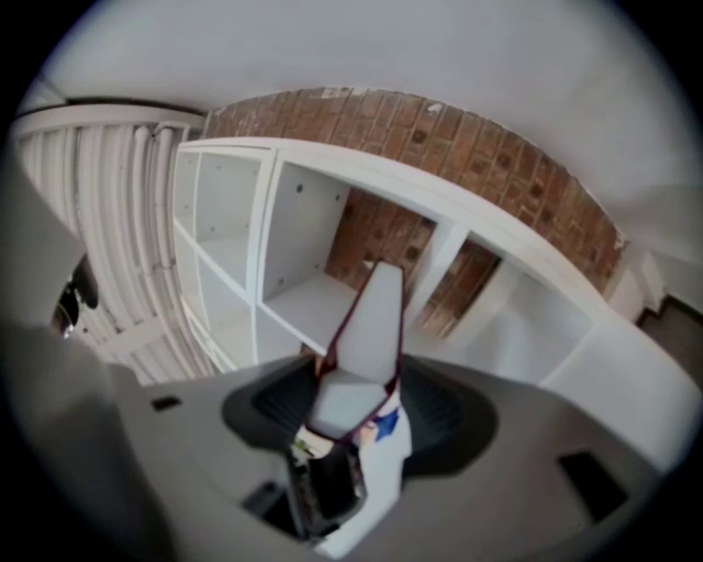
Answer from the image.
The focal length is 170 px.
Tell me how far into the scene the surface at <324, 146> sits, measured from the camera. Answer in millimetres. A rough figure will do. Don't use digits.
One hundred sixty-one millimetres.
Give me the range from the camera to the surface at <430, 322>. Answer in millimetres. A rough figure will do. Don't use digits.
Four hundred ninety-one millimetres.
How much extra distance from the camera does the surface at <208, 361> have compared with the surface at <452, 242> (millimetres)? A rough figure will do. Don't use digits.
One thousand seven hundred sixty-five millimetres.
